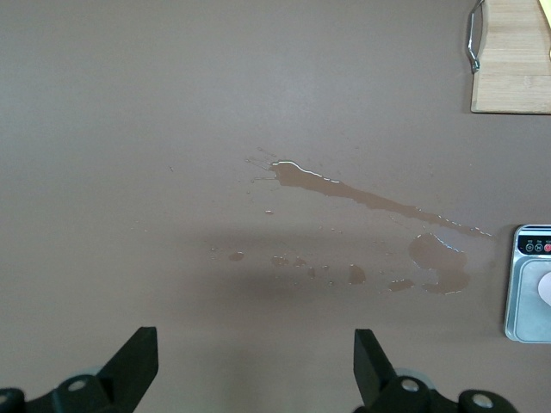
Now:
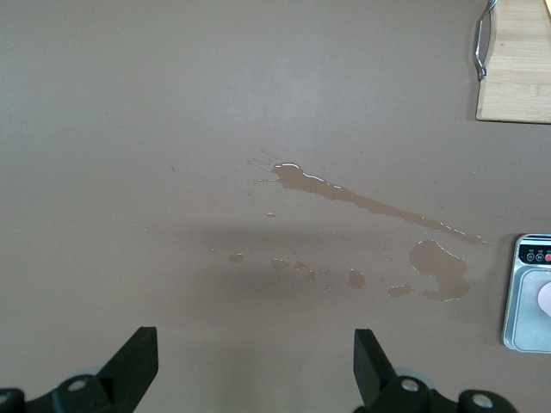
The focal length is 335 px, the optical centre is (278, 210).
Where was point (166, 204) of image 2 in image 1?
[165, 204]
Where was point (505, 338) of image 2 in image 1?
[507, 330]
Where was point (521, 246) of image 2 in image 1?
[520, 237]
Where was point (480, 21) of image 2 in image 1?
[472, 14]
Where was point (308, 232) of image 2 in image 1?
[307, 229]
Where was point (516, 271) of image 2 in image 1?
[515, 262]
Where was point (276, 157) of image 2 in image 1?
[273, 154]
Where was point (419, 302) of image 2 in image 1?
[420, 296]
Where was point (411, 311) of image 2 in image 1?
[412, 304]
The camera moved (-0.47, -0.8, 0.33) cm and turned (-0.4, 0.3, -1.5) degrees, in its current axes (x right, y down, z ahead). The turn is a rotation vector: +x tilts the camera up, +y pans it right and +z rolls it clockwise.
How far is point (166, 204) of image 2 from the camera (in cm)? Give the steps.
Match in image 1: (165, 204)
Lens distortion: small
Without the rotation = (165, 204) rotated by (0.4, -0.3, 1.5) degrees = (163, 199)
Parallax in y = 199 - 204 = -5 px, too small to triangulate
Estimated depth: about 56.2 cm
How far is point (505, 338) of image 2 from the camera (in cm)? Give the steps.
Match in image 1: (507, 330)
Lens distortion: small
Without the rotation = (507, 330) rotated by (0.4, -0.3, 1.5) degrees = (501, 333)
Parallax in y = 333 - 338 = -5 px, too small to triangulate
Estimated depth: about 56.3 cm
